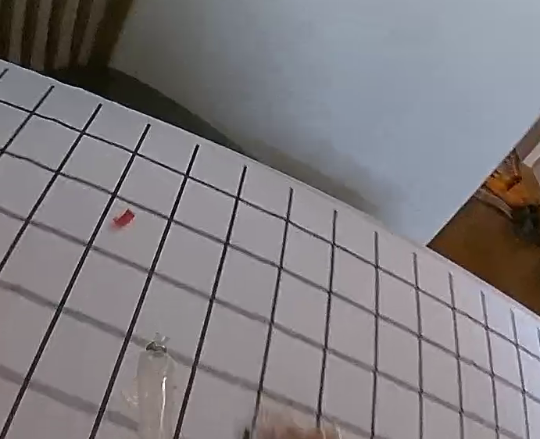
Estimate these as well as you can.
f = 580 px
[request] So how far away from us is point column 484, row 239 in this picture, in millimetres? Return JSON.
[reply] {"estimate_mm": 2269}
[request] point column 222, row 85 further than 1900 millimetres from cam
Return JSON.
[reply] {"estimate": false}
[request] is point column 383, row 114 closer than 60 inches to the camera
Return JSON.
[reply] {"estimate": true}
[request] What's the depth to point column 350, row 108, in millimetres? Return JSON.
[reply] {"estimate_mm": 1142}
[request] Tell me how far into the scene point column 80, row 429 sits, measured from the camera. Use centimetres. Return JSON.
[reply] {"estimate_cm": 24.5}
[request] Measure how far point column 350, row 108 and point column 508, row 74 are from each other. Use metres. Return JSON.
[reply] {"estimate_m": 0.329}
